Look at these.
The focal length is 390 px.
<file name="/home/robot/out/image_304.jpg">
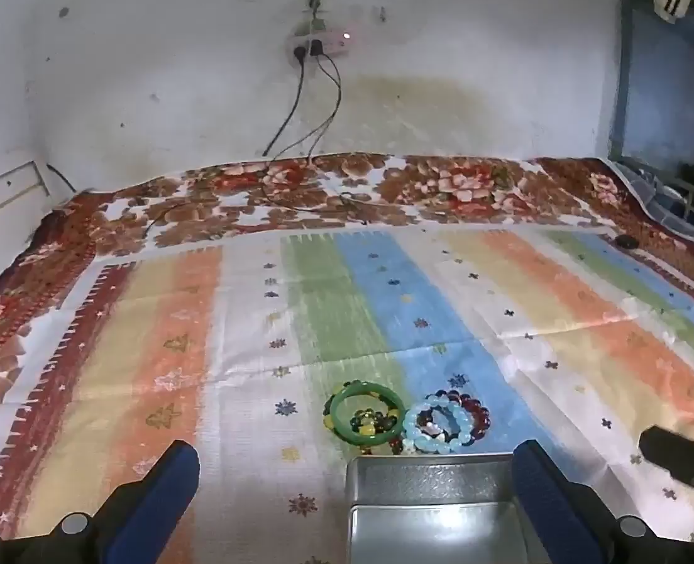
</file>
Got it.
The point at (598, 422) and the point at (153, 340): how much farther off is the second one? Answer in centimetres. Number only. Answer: 13.8
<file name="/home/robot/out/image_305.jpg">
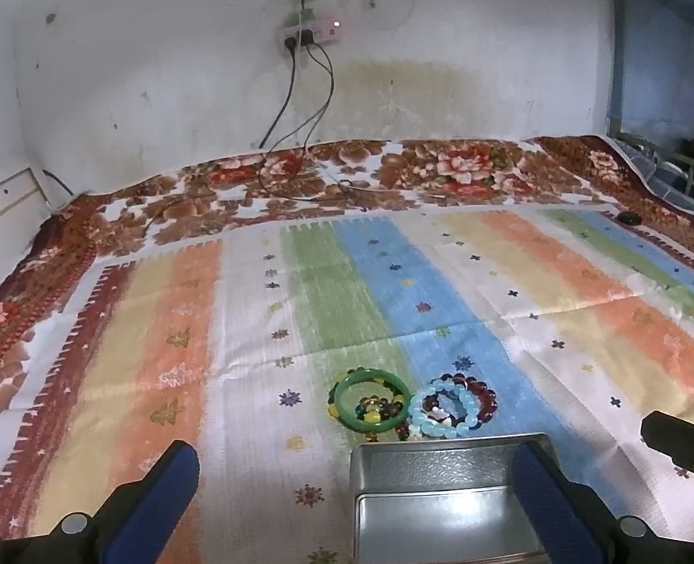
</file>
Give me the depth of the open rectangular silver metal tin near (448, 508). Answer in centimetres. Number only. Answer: 25.0
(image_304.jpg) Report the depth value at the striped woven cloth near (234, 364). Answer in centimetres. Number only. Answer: 43.5
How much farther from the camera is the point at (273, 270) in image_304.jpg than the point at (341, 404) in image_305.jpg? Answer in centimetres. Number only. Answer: 29.3
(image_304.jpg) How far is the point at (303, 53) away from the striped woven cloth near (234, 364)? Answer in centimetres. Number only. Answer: 96.4
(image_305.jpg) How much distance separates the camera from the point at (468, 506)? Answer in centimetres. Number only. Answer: 25.0
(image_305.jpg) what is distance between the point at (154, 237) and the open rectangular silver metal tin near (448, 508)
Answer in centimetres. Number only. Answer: 80.4
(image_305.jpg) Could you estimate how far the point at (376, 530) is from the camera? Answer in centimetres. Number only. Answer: 24.1
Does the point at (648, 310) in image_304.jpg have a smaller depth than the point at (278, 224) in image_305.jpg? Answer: yes
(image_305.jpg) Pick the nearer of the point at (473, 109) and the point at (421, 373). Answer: point at (421, 373)
